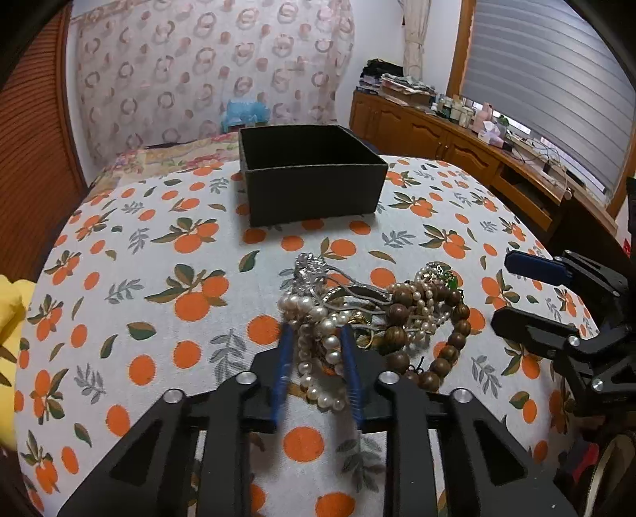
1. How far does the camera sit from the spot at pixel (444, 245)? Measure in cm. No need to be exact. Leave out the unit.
23
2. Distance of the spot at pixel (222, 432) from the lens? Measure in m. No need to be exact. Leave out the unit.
0.05
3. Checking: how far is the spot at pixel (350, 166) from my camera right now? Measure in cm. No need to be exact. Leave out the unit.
19
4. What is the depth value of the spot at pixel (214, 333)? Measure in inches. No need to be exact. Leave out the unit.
6
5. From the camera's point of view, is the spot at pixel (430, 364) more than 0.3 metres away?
nope
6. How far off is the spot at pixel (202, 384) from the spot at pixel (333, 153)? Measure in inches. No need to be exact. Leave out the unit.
12
